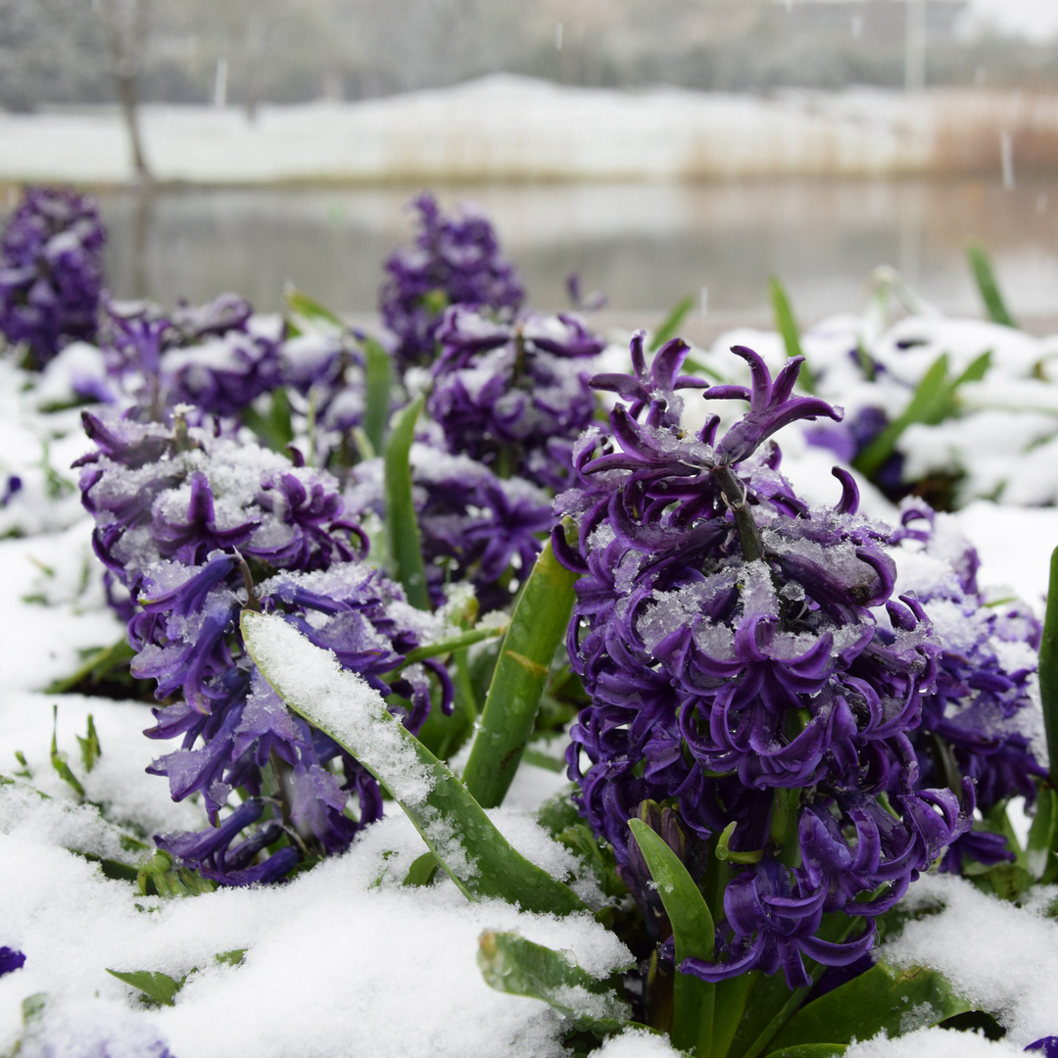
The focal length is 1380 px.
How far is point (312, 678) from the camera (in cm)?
29.2
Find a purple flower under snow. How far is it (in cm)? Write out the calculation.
Location: (47, 273)
Endpoints: (32, 368), (61, 187)
Span in pixels = sqrt((61 - 32)**2 + (368 - 187)**2) = 183 px
Actual span ~ 11.7 cm
Depth = focal length * actual span / span in pixels = 1380 * 11.7 / 183 = 88.2 cm
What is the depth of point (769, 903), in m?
0.273
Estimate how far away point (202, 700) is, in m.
0.305
